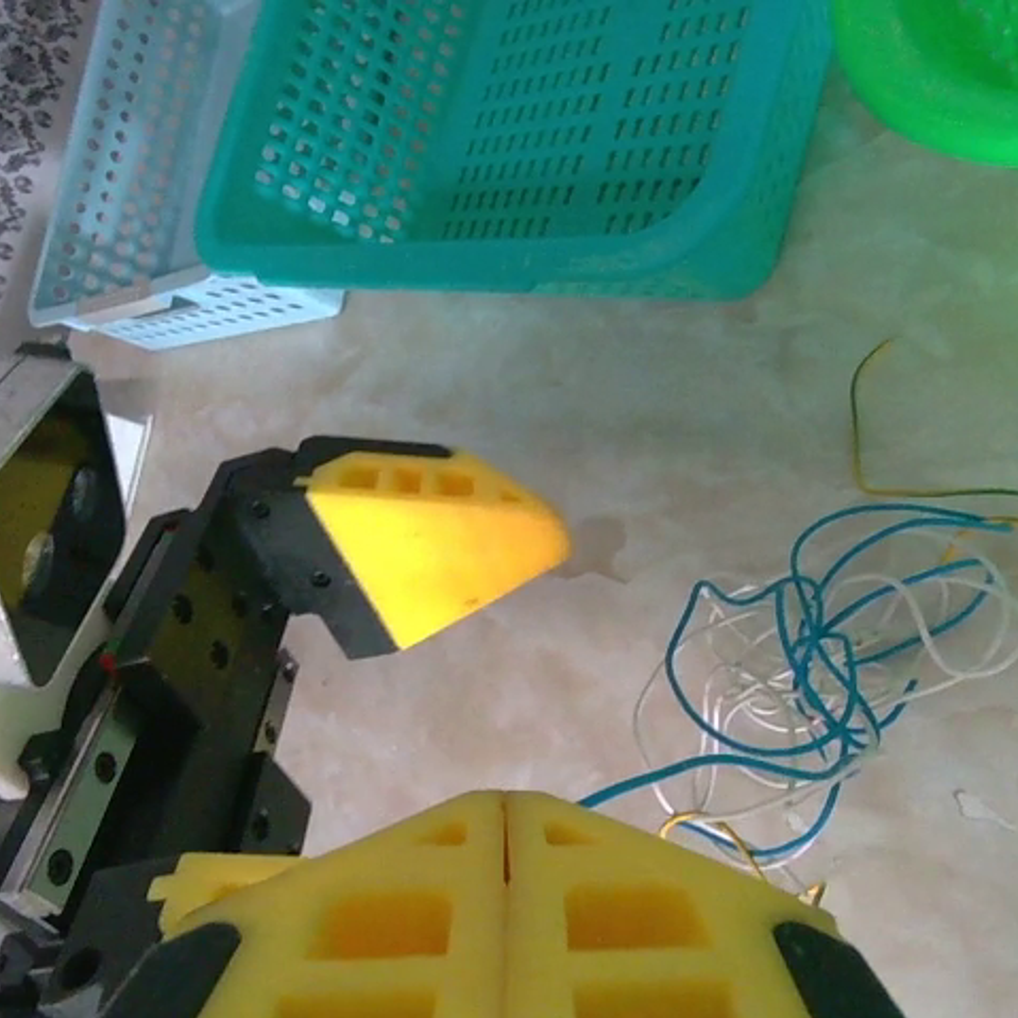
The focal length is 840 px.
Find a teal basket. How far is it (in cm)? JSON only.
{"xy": [568, 147], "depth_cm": 38.4}
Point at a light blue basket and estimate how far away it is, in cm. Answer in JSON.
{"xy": [147, 83], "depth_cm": 57.3}
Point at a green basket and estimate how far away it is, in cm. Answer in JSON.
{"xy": [997, 105], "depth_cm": 18.7}
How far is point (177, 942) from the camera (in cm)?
6.1
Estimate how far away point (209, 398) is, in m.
0.525
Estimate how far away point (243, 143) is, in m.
0.370
